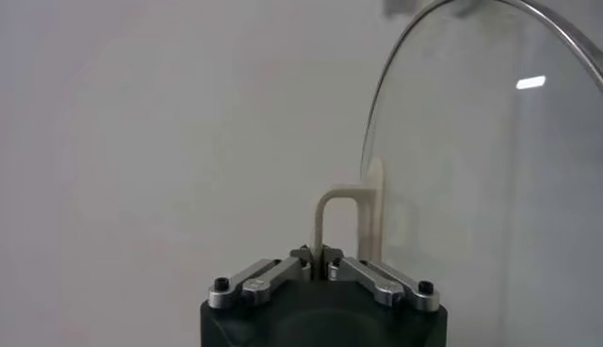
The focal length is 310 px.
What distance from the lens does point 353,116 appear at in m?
0.50

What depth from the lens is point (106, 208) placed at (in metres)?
0.59

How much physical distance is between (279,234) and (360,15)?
380 mm

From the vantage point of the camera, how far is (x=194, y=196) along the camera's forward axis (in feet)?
1.83

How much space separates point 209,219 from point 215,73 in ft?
0.84

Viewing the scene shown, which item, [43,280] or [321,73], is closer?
[321,73]

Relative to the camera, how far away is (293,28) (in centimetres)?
50.6

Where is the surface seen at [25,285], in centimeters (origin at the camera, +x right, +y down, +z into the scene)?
(-57.4, 22.7, 63.5)

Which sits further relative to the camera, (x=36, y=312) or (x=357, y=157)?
(x=36, y=312)

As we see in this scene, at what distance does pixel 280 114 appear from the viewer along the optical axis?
0.52 meters

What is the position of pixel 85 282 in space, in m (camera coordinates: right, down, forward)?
(-0.435, 0.213, 0.611)

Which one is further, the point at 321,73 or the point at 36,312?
the point at 36,312

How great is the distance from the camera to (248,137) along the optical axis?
21.00 inches

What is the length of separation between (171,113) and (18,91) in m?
0.32

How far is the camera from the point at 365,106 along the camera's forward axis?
1.624 feet

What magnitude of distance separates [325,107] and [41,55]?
548 millimetres

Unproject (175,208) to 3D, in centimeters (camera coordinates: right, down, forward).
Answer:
(-23.4, 6.2, 56.7)

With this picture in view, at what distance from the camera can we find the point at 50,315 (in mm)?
633

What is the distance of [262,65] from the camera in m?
0.52

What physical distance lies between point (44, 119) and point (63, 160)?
87 millimetres

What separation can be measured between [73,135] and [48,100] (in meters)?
0.08
